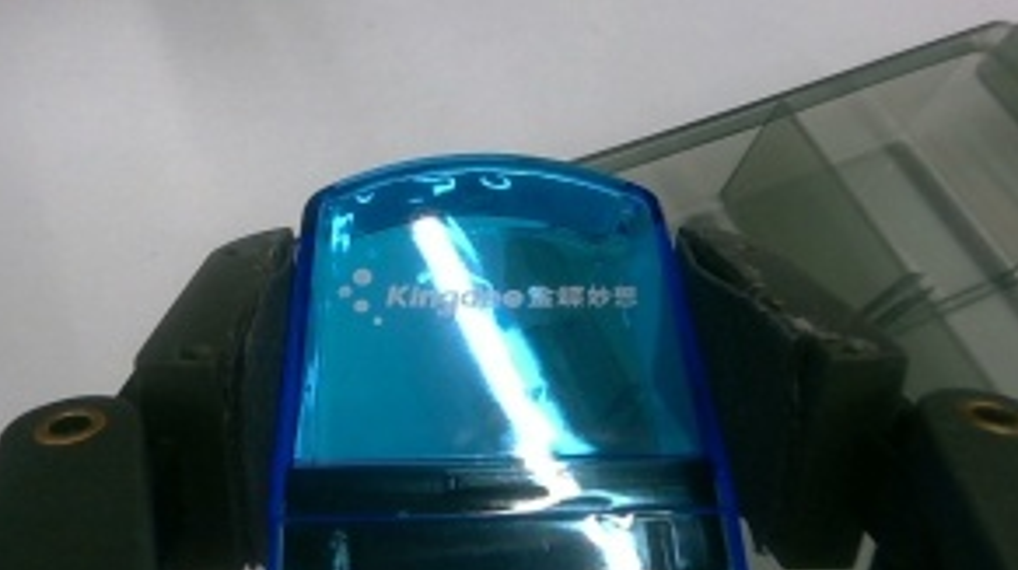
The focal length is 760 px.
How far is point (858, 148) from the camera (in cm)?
20.9
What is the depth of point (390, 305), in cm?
9.1
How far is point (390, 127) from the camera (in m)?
0.21
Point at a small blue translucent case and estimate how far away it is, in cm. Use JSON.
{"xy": [505, 494], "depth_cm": 8.1}
